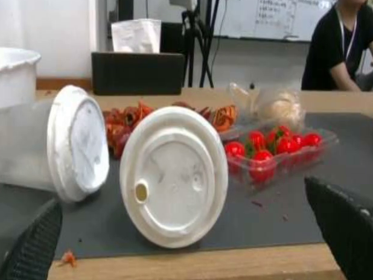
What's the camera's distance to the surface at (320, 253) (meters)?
0.271 m.
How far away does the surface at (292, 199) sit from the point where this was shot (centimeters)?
Looks like 34.9 cm.
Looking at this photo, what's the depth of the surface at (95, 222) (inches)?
Around 10.9 in.
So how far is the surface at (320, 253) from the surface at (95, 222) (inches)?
8.3 in
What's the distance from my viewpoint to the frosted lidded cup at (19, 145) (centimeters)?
It's about 26.7 cm away.
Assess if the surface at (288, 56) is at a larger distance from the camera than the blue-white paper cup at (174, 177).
Yes
